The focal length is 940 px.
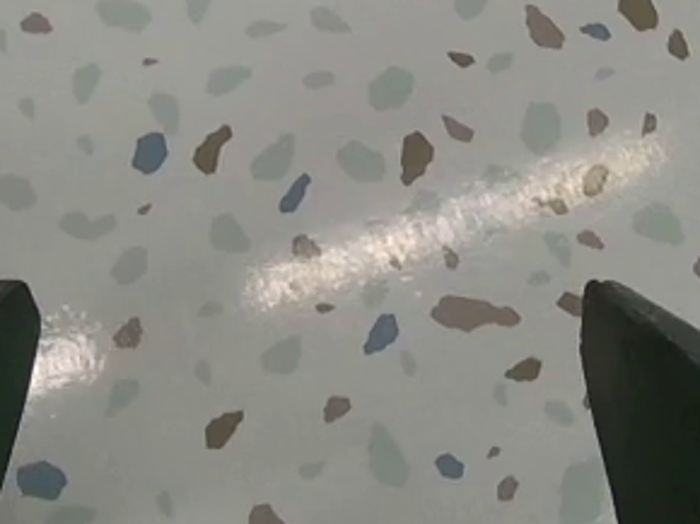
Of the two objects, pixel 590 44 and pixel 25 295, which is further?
pixel 590 44

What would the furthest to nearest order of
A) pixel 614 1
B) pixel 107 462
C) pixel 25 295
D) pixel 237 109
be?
pixel 614 1 > pixel 237 109 > pixel 107 462 > pixel 25 295

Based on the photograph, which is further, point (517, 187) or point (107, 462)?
point (517, 187)

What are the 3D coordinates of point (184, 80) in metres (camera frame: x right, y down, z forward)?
(-0.060, -0.066, 0.339)

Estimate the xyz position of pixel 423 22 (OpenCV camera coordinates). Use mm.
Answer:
(28, -91, 352)

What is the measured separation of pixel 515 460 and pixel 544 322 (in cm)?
4.8

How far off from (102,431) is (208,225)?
76mm

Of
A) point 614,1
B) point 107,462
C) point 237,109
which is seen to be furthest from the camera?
point 614,1

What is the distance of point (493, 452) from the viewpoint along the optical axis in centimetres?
32.7

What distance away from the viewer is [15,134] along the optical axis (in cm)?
33.0

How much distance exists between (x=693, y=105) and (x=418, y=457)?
16.9 cm

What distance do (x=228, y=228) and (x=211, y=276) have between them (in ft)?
0.06

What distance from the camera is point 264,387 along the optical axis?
0.32 metres

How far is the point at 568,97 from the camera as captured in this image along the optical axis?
1.156 feet

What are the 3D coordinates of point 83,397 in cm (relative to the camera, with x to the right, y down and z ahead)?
(-8.8, 4.4, 31.7)

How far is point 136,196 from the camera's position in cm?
33.0

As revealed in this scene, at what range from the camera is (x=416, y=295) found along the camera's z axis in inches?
13.14

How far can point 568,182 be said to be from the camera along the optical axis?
0.35m

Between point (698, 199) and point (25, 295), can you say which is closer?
point (25, 295)

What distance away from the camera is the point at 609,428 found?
13.6 centimetres

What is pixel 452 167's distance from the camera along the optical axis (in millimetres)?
343

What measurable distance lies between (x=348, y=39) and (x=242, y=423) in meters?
0.14

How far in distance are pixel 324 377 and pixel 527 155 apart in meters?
0.11
